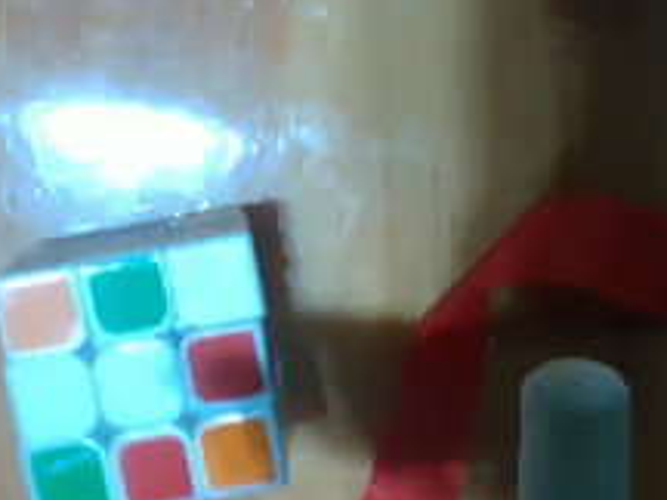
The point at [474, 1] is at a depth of 23 centimetres.
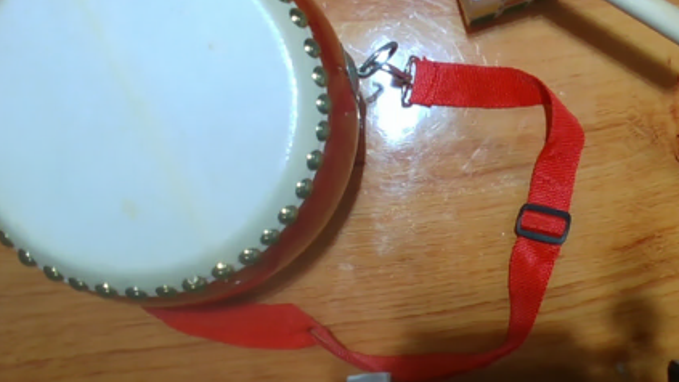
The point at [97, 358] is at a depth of 44 centimetres.
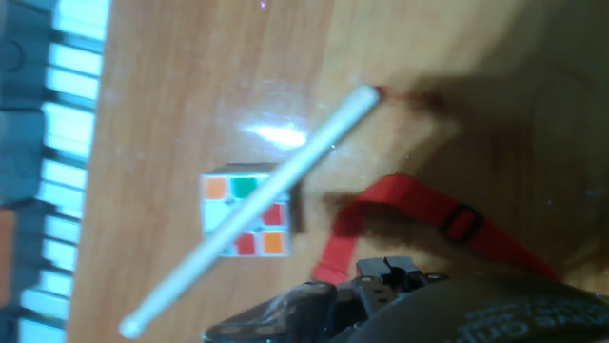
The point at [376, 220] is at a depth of 33 centimetres.
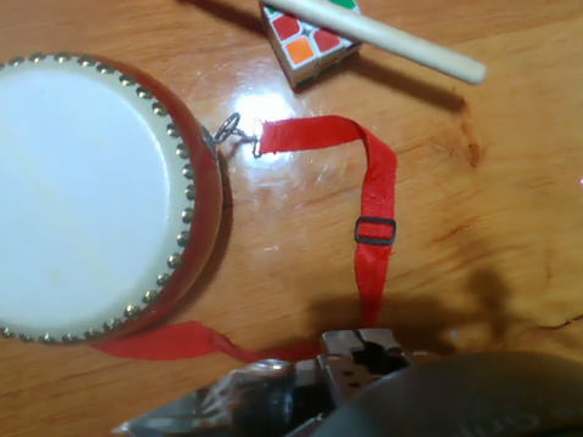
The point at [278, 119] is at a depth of 40 centimetres.
